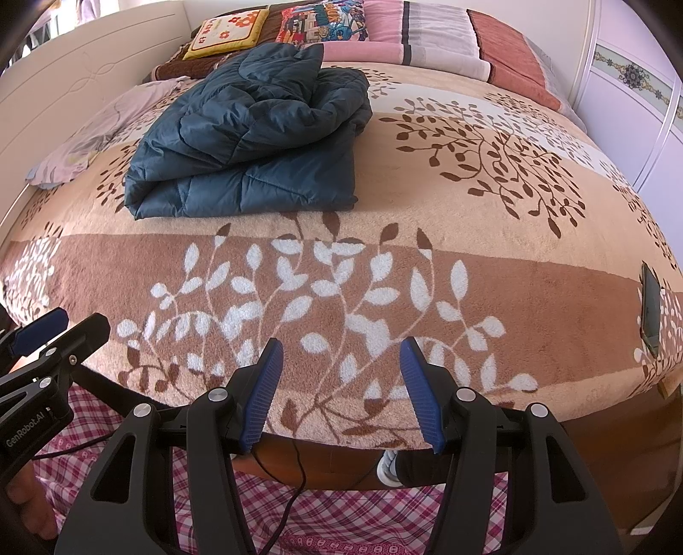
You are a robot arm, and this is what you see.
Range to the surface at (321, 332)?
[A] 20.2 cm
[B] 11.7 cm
A
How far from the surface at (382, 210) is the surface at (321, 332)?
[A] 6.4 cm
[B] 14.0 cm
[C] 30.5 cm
B
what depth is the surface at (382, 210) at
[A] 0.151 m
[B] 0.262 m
B
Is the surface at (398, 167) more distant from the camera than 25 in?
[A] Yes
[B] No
B
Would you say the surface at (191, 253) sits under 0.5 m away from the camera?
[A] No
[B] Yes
B
